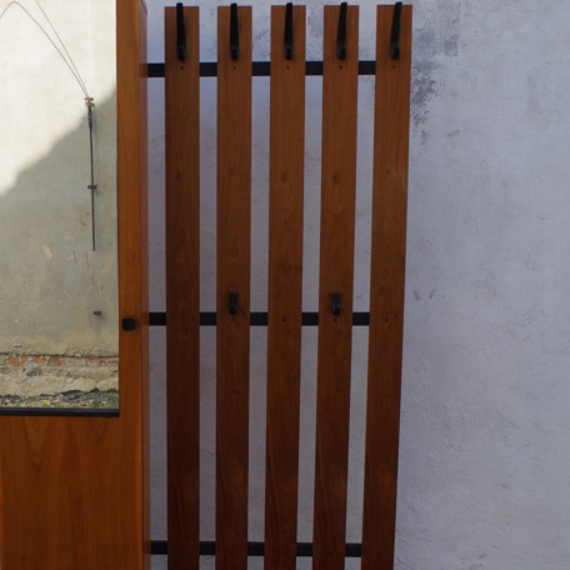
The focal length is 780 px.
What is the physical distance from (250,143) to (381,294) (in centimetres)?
66

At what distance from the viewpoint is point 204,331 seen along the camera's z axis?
3033 mm

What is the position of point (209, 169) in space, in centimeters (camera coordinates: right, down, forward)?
(-29, -43, 294)

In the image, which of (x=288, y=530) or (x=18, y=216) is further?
(x=288, y=530)

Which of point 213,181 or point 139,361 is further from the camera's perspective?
point 213,181

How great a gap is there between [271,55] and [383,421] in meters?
1.27

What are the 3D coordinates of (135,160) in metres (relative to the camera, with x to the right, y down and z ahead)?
(-0.45, -0.37, 2.33)

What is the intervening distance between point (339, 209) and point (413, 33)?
0.84m

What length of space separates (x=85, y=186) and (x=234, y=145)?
0.54 m

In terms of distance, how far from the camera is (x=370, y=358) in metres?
2.66

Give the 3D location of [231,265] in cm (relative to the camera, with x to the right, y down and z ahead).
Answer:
(-18, -7, 263)

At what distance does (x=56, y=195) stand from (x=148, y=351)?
0.61 metres

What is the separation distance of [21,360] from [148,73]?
102 cm

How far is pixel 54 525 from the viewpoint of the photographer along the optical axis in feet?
7.75

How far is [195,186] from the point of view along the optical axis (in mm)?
2599

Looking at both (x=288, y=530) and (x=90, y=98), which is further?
(x=288, y=530)

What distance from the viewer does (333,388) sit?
2.65m

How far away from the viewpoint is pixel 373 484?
2.69 meters

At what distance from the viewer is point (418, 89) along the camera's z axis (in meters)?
3.01

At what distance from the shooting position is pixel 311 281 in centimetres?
302

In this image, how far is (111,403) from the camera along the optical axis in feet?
7.75
